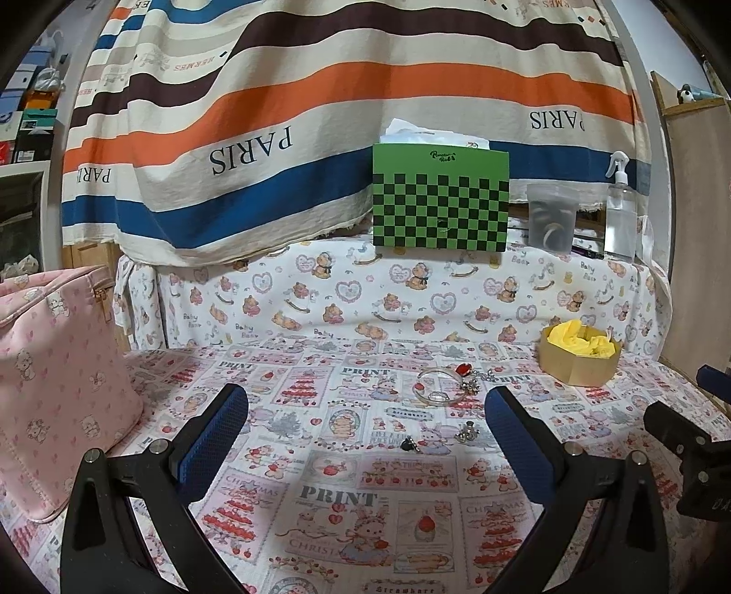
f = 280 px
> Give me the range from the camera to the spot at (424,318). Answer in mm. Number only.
393
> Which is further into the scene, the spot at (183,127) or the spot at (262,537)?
spot at (183,127)
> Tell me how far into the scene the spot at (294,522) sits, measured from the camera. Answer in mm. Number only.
138
